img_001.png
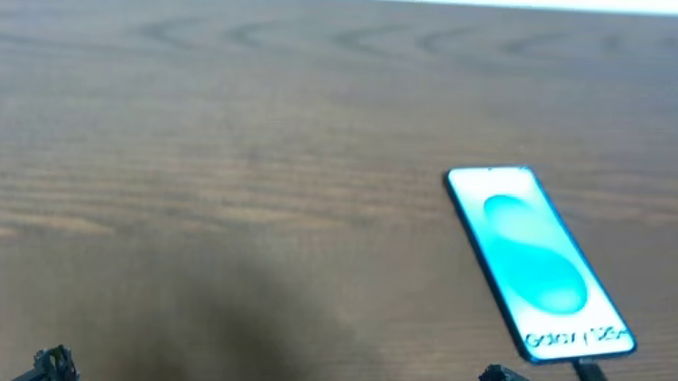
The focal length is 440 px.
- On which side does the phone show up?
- Right
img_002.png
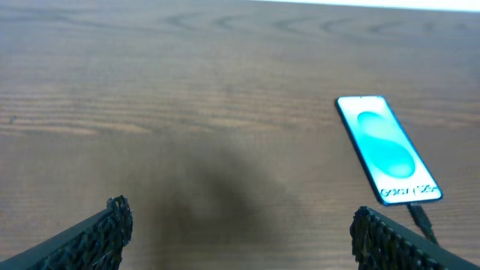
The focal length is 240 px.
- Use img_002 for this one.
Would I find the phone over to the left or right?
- Right
